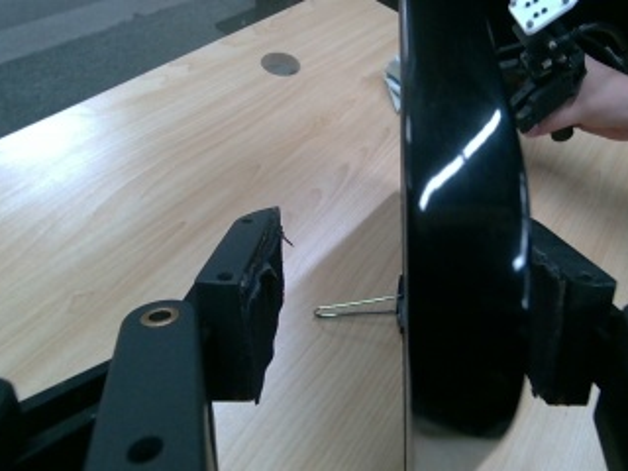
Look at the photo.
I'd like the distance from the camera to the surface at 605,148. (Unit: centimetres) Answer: 53.5
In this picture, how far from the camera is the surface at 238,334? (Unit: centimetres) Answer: 7.8
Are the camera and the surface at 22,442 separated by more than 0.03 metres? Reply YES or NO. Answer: YES
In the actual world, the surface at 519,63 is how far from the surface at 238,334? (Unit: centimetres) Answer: 43.9
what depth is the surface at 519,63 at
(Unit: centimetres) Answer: 41.0
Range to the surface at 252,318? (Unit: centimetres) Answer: 8.1
